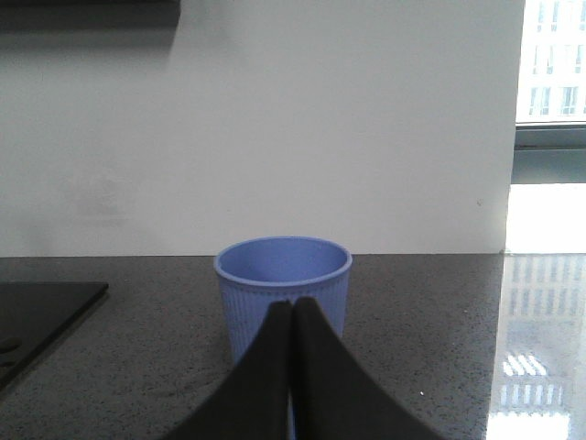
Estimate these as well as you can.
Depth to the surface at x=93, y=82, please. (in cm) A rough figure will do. 55 centimetres
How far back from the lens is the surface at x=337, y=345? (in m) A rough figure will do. 0.08 metres
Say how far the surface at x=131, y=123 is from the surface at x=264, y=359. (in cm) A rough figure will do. 54 centimetres
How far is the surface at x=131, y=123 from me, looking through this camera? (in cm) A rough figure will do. 56 centimetres
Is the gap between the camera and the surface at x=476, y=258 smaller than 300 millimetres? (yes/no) no
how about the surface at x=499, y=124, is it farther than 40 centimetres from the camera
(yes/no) yes
